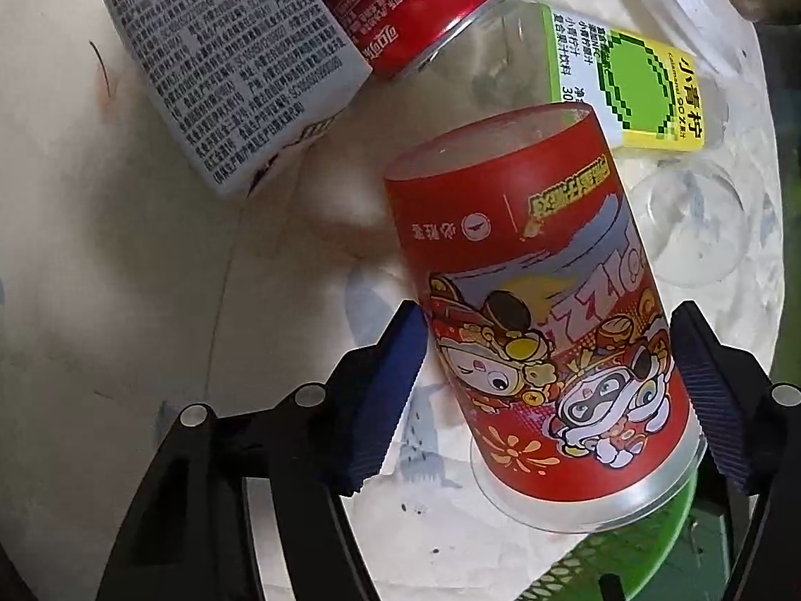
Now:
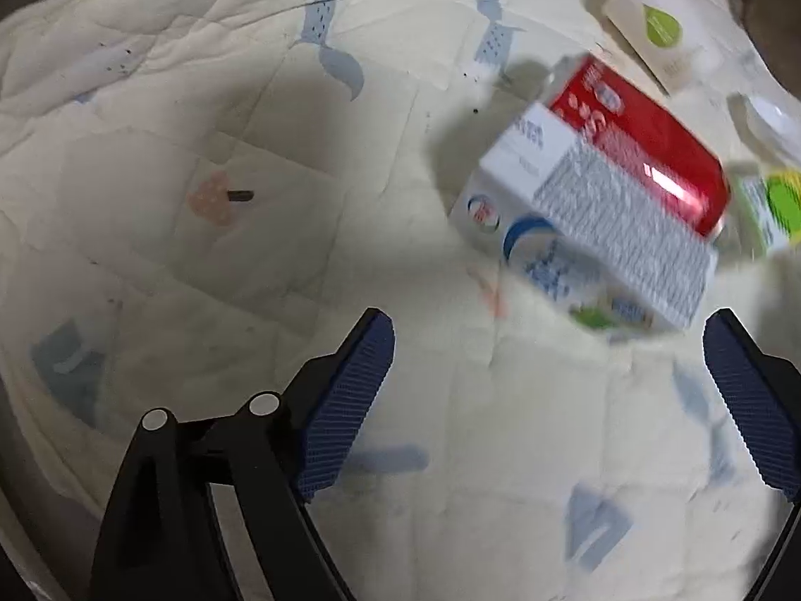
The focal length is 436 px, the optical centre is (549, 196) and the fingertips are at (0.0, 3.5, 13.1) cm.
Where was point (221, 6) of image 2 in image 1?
out of view
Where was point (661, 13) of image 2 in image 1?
out of view
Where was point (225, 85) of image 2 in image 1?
out of view
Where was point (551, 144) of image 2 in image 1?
out of view
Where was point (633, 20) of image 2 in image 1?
out of view
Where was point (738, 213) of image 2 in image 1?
[538, 56]
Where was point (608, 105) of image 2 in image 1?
out of view
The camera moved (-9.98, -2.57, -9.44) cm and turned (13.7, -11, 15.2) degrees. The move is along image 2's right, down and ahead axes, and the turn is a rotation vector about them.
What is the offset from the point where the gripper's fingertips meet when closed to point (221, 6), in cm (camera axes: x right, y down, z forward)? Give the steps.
Match in image 1: out of view, so can't triangulate
Depth by eye ≈ 15.4 cm
Right of the camera ≈ -16.2 cm
Down from the camera ≈ -9.4 cm
From the fingertips = (right, down, depth) - fingertips = (-16.2, -9.4, 15.4) - (0.0, 3.5, 13.1) = (-16.2, -12.9, 2.3) cm
Would closing now pinch that exact spot? no
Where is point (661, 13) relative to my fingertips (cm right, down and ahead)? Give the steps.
Match in image 1: out of view, so can't triangulate
Depth by eye ≈ 27.9 cm
Right of the camera ≈ 7.8 cm
Down from the camera ≈ -12.8 cm
From the fingertips = (right, down, depth) - fingertips = (7.8, -12.8, 27.9) - (0.0, 3.5, 13.1) = (7.8, -16.3, 14.8) cm
Would closing now pinch that exact spot? no
